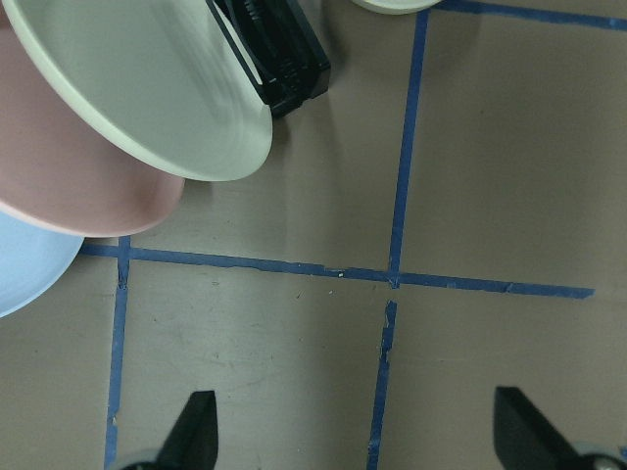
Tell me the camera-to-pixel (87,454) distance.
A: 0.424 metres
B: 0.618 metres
A: 0.424 metres
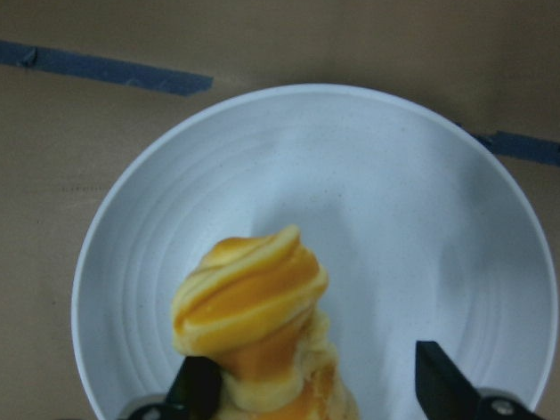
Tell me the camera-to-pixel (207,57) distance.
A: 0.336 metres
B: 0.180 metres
B: 0.180 metres
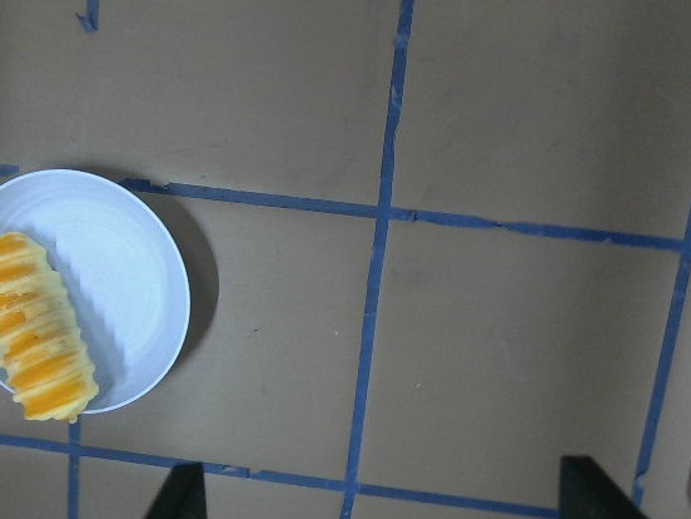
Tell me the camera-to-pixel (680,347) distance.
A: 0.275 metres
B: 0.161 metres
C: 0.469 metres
C: 0.469 metres
